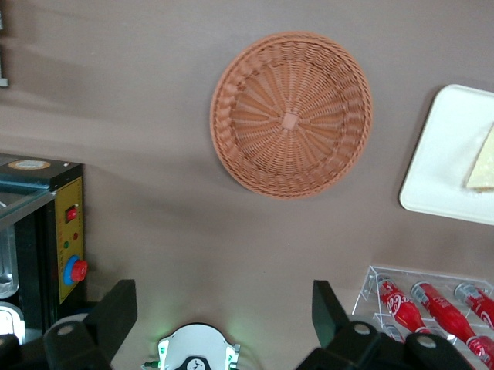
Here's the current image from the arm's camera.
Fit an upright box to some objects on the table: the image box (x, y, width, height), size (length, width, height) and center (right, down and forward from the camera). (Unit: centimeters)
1. round wicker basket: [211, 32, 161, 167]; [28.3, 28.3, 5.6]; [8.1, -12.2, 56.2] cm

